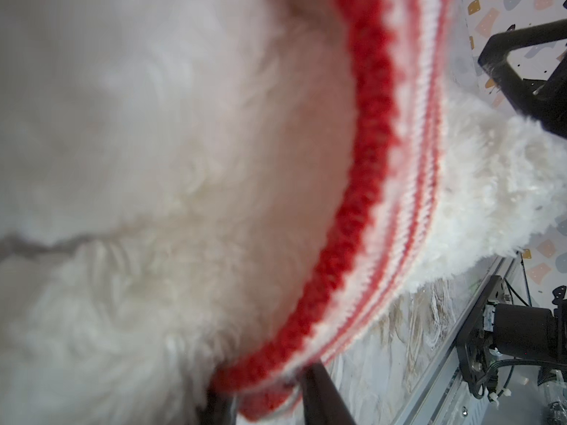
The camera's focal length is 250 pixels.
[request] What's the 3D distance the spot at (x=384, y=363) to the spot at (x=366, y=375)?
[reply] roughly 28 mm
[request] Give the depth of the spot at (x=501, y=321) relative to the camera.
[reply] roughly 336 mm
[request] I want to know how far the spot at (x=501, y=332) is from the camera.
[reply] roughly 332 mm
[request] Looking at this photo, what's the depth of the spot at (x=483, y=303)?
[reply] roughly 357 mm
